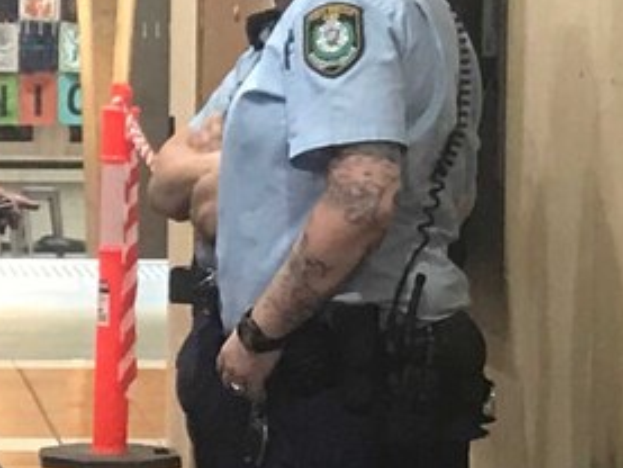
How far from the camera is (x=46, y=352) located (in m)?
10.7

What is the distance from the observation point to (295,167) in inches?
142

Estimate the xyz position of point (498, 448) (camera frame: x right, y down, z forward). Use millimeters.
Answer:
(312, 360, 4402)

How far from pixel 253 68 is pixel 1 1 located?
7.79m

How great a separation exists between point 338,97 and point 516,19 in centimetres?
84

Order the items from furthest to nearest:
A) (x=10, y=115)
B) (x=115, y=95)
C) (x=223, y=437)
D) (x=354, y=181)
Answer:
(x=10, y=115) → (x=115, y=95) → (x=223, y=437) → (x=354, y=181)

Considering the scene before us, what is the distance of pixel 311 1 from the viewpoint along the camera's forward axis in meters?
3.61

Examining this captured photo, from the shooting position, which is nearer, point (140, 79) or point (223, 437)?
point (223, 437)

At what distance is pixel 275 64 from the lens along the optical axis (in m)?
3.66

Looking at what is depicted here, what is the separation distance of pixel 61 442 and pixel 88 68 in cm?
323

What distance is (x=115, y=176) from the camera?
7.92m

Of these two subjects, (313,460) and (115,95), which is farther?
(115,95)

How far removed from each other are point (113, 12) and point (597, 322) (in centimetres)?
794

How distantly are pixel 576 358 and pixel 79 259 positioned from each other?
8124mm

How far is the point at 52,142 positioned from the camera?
1169cm

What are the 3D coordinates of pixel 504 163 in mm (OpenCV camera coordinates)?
(317, -117, 4305)

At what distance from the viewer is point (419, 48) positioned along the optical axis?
12.0 feet

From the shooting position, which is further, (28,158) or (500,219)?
(28,158)

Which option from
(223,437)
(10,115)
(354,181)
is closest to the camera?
(354,181)

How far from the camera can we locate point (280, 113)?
3651 millimetres

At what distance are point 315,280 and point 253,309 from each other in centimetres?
14

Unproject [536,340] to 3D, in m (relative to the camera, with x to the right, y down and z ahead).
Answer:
(0.36, 0.17, 4.16)

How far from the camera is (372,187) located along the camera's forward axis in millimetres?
3481
